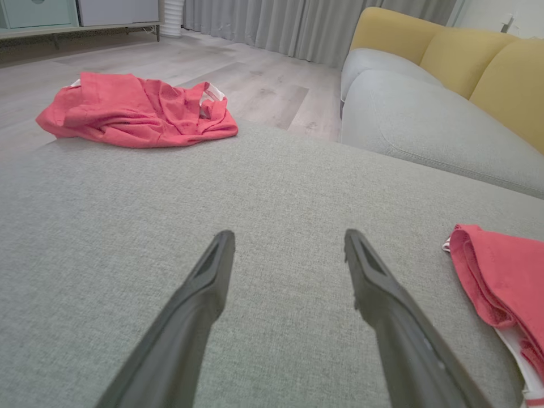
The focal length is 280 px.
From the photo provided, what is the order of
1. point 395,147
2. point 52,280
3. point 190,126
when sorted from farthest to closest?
point 395,147 → point 190,126 → point 52,280

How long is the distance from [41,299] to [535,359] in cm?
30.7

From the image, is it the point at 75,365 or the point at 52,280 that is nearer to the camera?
the point at 75,365

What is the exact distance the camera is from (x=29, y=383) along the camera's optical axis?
137 millimetres

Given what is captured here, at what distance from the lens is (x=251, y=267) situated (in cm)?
20.4

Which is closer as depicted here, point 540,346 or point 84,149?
point 540,346

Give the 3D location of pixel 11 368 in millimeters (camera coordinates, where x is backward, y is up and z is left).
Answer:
(-141, -86, 136)

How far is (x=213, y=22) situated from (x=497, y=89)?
10.929 ft

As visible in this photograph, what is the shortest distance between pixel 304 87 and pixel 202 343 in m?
2.411

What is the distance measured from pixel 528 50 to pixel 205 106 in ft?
4.647

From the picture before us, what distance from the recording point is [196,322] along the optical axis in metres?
0.071

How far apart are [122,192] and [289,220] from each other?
0.150 metres

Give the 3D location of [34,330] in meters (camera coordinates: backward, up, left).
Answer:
(-0.156, -0.072, 0.135)

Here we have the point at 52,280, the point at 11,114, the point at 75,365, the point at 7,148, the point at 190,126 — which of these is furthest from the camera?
the point at 11,114

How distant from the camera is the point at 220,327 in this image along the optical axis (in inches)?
6.65

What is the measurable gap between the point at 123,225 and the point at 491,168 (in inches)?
27.74

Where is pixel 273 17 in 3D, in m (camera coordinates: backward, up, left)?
(-3.287, 2.173, -0.028)

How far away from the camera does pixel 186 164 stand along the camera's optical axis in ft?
0.992

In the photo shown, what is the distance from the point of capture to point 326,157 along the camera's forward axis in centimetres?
37.0

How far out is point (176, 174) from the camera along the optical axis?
28.3cm

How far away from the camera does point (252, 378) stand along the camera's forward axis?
0.151 metres

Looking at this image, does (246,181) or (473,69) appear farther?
(473,69)

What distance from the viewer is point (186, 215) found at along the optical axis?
0.776ft
